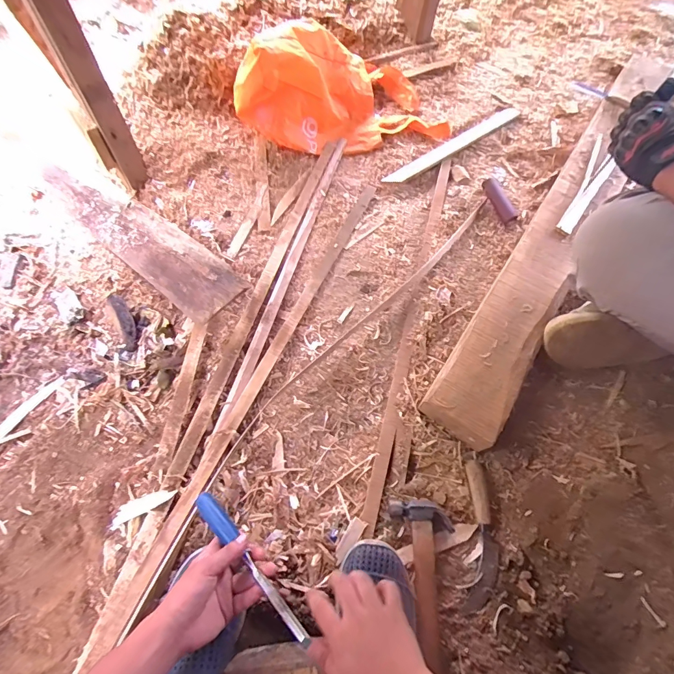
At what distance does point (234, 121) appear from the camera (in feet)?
3.034

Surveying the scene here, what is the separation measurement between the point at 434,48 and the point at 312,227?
72.4 cm

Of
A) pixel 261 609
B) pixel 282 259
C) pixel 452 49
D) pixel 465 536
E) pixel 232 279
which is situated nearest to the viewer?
pixel 261 609

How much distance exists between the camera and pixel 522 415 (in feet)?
2.196

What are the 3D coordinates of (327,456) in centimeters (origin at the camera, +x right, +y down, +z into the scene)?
(-1.5, 19.5, 63.6)

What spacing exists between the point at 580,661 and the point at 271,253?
2.691ft

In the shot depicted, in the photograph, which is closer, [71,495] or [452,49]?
[71,495]

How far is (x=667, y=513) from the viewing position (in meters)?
0.610

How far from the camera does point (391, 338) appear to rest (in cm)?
72.4

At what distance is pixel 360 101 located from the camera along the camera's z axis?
986mm

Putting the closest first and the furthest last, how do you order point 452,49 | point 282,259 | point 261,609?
point 261,609 < point 282,259 < point 452,49

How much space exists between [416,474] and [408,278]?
14.53 inches

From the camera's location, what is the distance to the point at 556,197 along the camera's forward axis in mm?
809

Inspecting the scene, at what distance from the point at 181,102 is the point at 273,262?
462 millimetres

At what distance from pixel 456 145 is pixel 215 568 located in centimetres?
99.8

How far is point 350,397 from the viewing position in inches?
26.55

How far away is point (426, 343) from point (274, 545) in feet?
1.362

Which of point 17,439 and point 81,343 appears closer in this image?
point 17,439

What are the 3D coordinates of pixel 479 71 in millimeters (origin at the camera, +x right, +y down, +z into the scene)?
(403, -752, 1104)

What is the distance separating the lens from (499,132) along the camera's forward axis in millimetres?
983

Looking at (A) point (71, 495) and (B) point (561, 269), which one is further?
(B) point (561, 269)

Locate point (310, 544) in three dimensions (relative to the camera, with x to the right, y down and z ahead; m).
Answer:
(-0.039, 0.302, 0.568)

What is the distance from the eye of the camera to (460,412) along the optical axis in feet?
1.988
